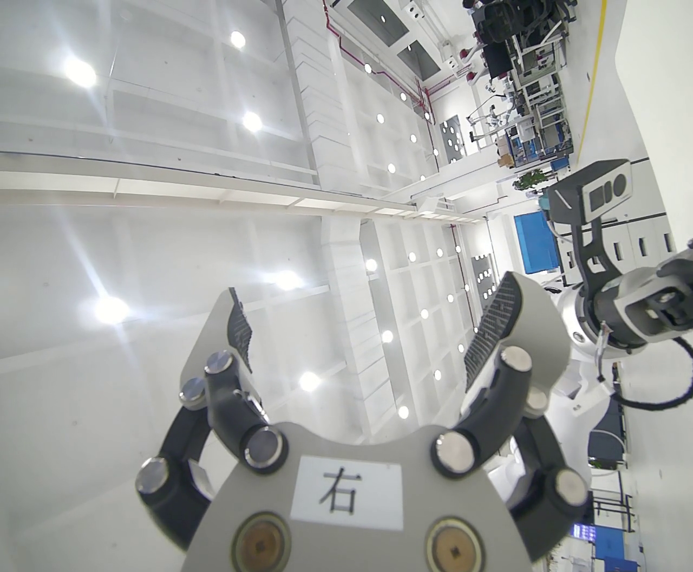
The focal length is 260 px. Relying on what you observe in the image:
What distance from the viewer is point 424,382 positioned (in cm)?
750.5

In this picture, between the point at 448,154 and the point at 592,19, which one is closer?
the point at 592,19

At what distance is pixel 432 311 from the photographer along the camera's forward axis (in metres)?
8.273

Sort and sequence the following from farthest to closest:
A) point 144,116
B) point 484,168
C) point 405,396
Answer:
point 405,396
point 484,168
point 144,116

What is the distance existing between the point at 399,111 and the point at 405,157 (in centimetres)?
161.6

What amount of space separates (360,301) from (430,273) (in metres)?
3.588

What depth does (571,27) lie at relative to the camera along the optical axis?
3.202m

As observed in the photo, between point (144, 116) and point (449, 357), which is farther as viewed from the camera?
point (449, 357)

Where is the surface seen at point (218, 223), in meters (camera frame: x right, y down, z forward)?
(-2.154, -0.776, 4.146)

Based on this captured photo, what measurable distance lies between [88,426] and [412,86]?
12214 mm

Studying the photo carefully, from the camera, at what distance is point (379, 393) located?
5960 mm

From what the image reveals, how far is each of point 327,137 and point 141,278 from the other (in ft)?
15.295

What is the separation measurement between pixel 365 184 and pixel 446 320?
5.222 m

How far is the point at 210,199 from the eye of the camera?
12.172 feet

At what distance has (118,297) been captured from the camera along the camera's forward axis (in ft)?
10.266

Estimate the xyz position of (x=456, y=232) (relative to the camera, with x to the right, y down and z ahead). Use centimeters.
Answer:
(412.3, -149.5, 1007.1)

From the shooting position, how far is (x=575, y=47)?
3.282 m

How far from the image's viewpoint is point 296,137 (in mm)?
5685

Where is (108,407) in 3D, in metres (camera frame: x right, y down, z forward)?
(-2.968, 1.669, 2.856)

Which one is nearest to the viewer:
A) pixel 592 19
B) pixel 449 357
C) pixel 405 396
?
pixel 592 19

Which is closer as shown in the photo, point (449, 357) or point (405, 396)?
point (405, 396)

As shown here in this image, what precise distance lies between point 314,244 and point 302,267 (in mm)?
614

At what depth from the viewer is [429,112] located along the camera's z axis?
9735 millimetres
